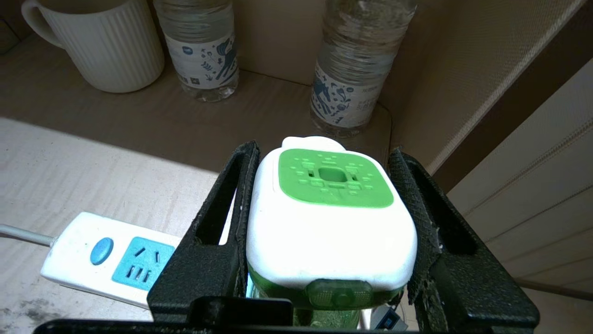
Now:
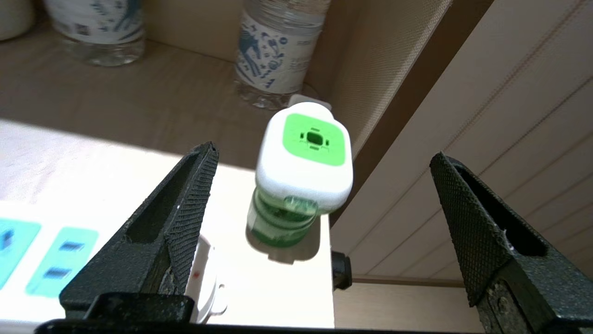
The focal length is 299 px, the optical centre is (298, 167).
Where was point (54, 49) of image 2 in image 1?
[176, 89]
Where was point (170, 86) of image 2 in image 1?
[257, 116]
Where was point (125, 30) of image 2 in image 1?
[224, 76]
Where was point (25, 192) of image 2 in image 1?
[163, 212]
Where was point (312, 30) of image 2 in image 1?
[377, 78]
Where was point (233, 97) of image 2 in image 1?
[309, 124]
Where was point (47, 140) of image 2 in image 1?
[174, 171]
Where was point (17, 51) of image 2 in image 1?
[155, 93]
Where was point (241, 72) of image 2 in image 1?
[315, 108]
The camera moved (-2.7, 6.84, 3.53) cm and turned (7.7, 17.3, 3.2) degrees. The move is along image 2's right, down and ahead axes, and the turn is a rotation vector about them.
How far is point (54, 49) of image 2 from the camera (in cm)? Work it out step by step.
In image 1: (176, 89)
Lens distortion: small
With the camera's turn undone = (176, 89) rotated by (-7.7, -17.3, -3.2) degrees = (53, 131)
Disparity in y = 131 - 49 = 82 px
Pixels from centre = 131 - 167 = -36 px
Depth = (focal length × move down - pixels from centre × move ahead) / disparity = (299 × 6.84 - (-36) × 3.53) / 82 = (2045.16 - (-127.08)) / 82 = 2172.24 / 82 = 26.5 cm
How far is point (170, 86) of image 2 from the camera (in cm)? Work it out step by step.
In image 1: (257, 116)
Lens distortion: small
With the camera's turn undone = (257, 116) rotated by (-7.7, -17.3, -3.2) degrees = (157, 159)
Disparity in y = 159 - 86 = 73 px
Pixels from centre = 159 - 167 = -8 px
Depth = (focal length × move down - pixels from centre × move ahead) / disparity = (299 × 6.84 - (-8) × 3.53) / 73 = (2045.16 - (-28.24)) / 73 = 2073.4 / 73 = 28.4 cm
